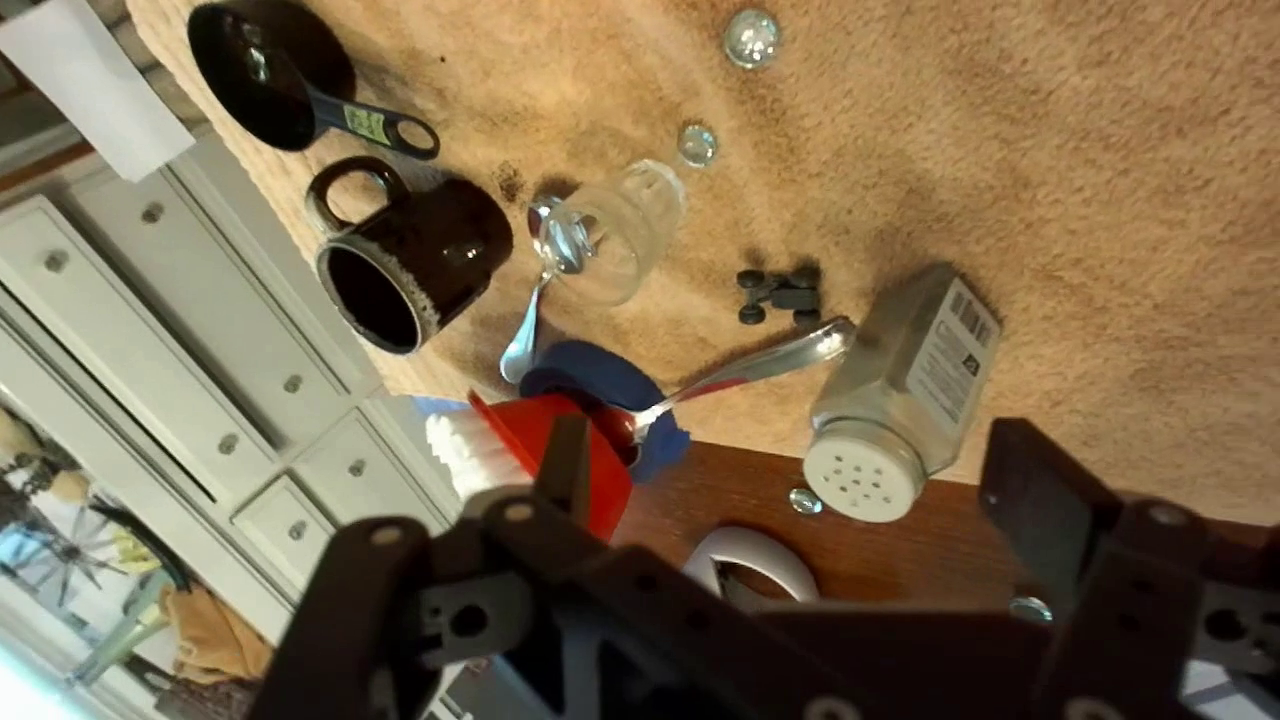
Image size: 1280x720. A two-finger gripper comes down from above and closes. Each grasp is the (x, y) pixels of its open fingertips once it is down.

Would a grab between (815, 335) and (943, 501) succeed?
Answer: Yes

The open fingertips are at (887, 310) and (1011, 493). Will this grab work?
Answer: No

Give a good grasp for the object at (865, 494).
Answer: [[819, 334], [942, 501]]

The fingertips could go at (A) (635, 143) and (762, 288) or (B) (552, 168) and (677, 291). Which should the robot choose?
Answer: B

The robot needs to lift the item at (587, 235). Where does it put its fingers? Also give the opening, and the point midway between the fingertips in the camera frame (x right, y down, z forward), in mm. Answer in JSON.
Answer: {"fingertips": [[558, 177], [668, 285]], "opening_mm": 75, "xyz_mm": [-16, -64, 361]}

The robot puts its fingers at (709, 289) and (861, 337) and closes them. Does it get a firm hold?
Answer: No

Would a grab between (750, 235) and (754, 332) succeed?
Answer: Yes

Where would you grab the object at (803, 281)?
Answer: [[750, 337], [759, 228]]

